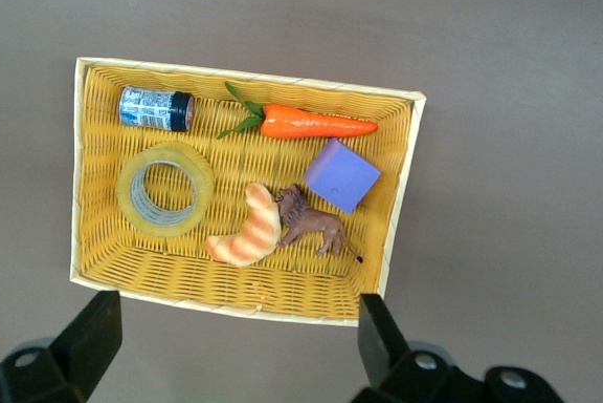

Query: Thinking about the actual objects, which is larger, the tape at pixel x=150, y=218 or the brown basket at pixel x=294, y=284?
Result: brown basket
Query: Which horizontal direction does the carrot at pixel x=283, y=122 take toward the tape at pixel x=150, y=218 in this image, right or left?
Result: left
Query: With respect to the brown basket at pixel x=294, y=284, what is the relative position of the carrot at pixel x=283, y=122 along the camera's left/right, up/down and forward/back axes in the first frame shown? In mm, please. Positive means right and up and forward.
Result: -17, 209, -52
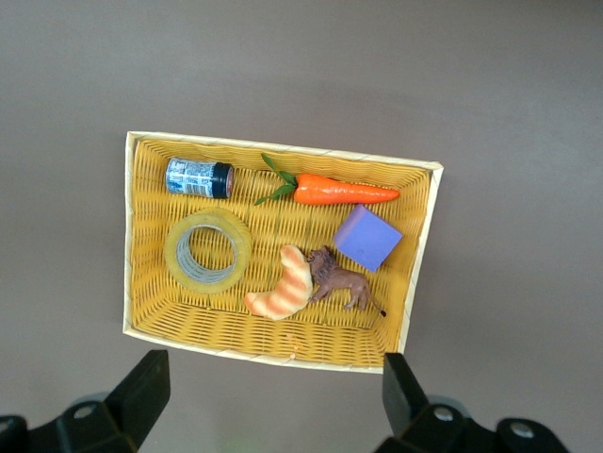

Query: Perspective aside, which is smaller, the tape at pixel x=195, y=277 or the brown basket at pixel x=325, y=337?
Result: tape
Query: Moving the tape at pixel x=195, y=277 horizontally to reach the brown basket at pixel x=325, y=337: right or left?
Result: right
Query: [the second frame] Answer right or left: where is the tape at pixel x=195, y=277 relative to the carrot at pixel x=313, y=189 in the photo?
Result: left
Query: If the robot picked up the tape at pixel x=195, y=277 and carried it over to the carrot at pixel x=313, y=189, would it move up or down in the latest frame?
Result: up
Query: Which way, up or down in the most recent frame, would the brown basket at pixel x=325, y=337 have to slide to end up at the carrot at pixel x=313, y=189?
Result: up
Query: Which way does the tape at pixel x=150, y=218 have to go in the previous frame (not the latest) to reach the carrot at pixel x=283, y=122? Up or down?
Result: up
